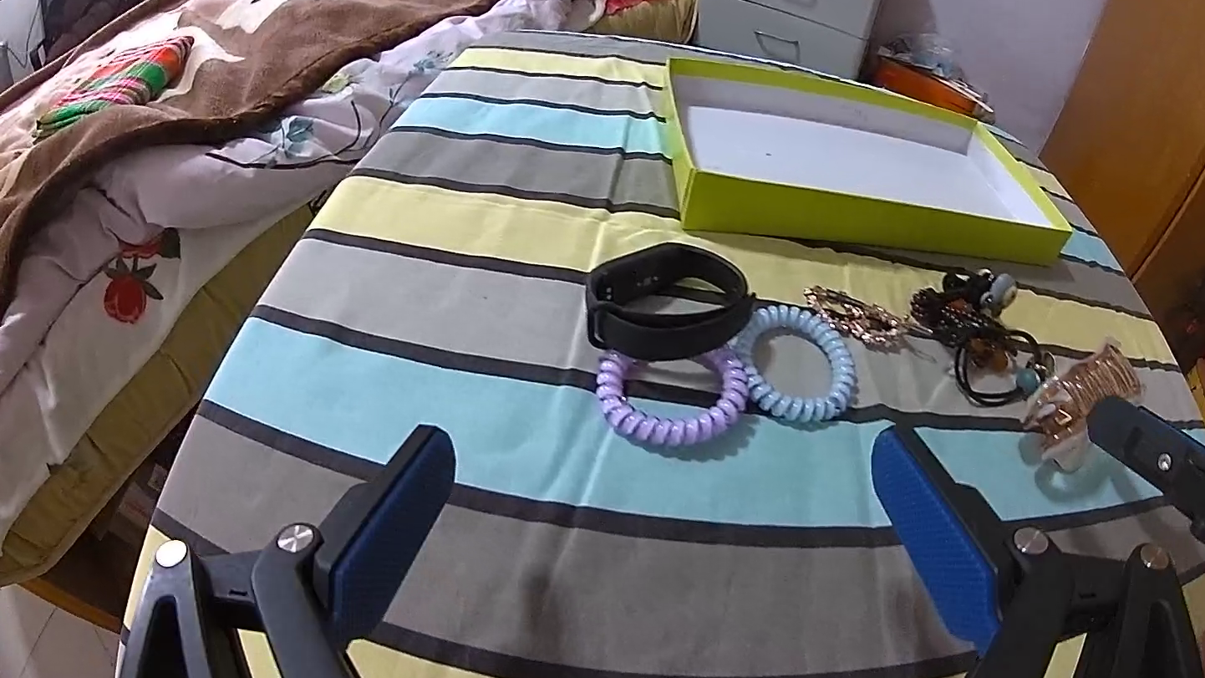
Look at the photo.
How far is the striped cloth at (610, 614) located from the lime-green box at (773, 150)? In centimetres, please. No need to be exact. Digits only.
28
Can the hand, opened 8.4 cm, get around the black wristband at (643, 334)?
Yes
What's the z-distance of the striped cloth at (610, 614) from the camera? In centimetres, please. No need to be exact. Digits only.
13
